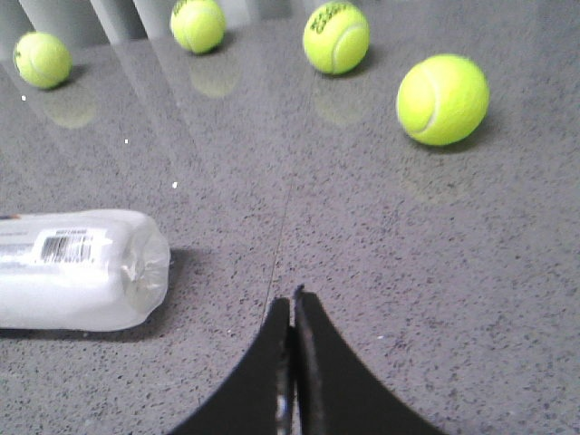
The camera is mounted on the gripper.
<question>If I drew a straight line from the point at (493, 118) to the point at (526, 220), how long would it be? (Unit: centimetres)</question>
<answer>11.8 centimetres.</answer>
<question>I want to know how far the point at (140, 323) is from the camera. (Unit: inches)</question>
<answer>11.5 inches.</answer>
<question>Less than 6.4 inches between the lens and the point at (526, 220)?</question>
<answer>No.</answer>
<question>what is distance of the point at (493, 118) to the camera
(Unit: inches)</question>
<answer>14.7 inches.</answer>
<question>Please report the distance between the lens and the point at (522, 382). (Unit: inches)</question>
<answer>8.7 inches.</answer>
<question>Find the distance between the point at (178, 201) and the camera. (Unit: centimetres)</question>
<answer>37.7 centimetres.</answer>
